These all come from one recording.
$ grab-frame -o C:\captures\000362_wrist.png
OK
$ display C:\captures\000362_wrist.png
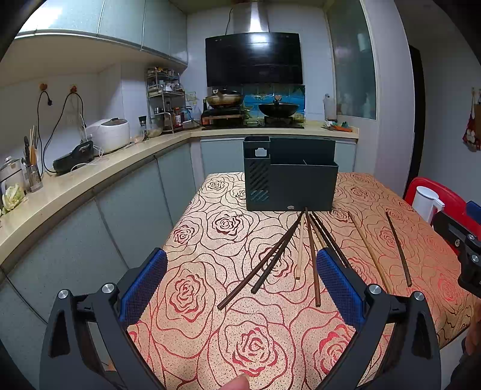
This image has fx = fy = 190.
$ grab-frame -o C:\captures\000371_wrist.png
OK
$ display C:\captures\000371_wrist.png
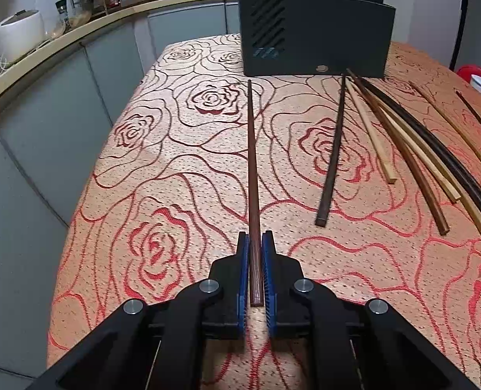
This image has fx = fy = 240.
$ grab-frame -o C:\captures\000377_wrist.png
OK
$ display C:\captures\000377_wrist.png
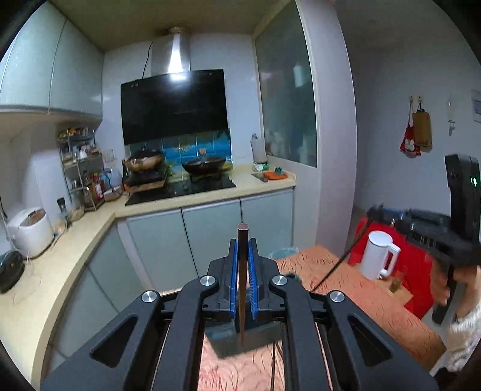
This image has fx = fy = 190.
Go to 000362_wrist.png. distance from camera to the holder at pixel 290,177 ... 15 inches
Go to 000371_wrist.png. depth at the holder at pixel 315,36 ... 9 inches
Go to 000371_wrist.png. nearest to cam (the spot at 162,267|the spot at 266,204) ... the spot at 162,267
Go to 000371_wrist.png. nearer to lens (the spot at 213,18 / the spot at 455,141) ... the spot at 455,141
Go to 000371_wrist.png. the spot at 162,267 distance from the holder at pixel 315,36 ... 12 inches
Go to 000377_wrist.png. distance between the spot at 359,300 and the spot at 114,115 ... 75 inches
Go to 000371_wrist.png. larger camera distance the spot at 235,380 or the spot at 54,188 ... the spot at 54,188
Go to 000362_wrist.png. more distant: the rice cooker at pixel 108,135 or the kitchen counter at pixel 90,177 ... the rice cooker
